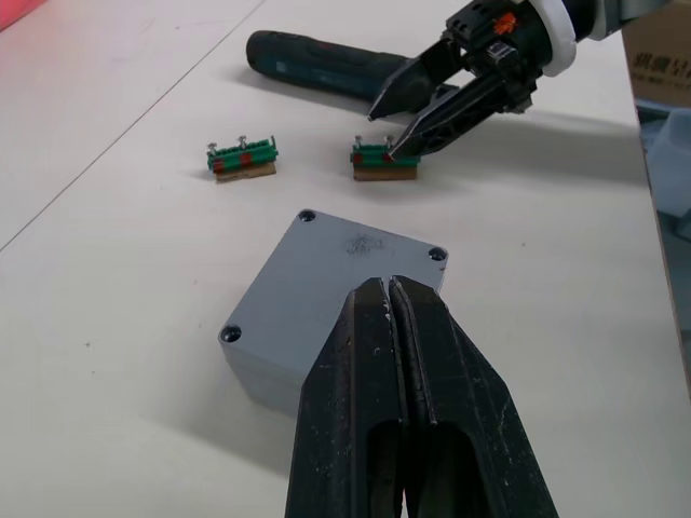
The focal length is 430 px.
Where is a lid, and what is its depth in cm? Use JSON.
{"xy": [351, 271], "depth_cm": 17.9}
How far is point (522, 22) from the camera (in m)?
0.23
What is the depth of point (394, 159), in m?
0.28
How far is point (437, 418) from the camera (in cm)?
5.7
